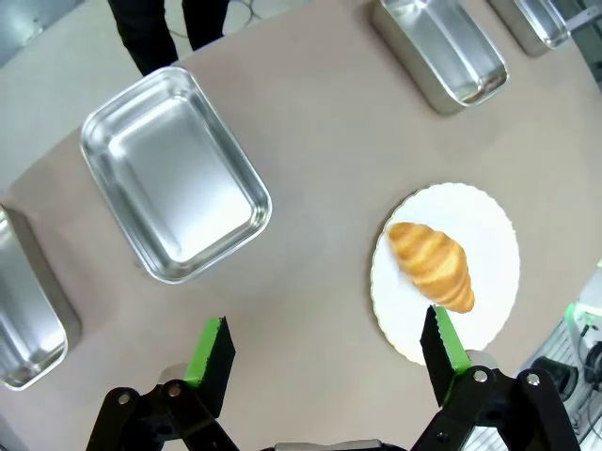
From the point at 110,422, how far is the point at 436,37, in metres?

0.518m

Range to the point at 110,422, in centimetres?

8.0cm

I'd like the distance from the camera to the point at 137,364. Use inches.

12.8in

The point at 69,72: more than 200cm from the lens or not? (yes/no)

no

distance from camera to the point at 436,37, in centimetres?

39.7cm

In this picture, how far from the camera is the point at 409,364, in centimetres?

38.3cm

